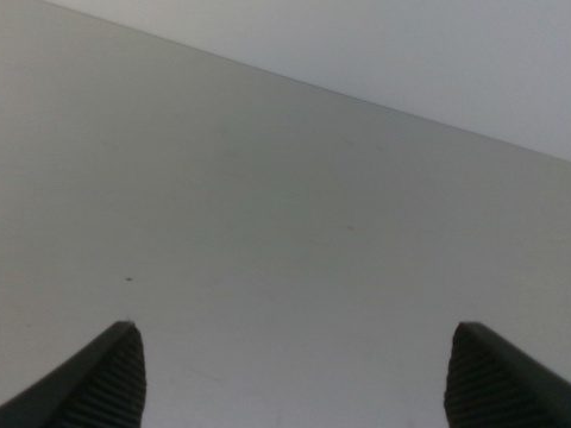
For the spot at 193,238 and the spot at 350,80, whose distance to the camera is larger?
spot at 350,80
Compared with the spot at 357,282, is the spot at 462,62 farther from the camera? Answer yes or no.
Yes.
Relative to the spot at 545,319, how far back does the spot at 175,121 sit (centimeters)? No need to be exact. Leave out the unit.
11
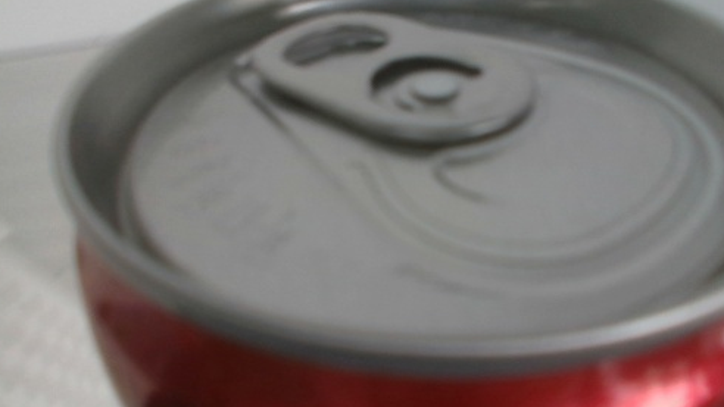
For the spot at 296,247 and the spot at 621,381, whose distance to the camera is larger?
spot at 296,247
